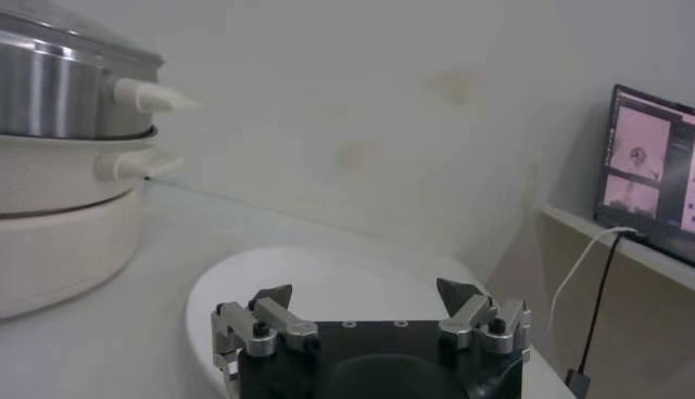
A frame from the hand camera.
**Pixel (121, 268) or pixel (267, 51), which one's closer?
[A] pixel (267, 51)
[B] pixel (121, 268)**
B

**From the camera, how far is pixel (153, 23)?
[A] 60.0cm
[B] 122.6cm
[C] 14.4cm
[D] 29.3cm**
A

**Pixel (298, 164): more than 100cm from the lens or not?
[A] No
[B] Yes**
A

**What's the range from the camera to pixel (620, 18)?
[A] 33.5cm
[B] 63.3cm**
B

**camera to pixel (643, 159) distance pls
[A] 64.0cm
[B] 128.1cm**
A

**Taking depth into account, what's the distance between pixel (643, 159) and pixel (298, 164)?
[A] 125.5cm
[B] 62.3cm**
B

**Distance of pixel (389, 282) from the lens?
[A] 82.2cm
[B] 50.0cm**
B

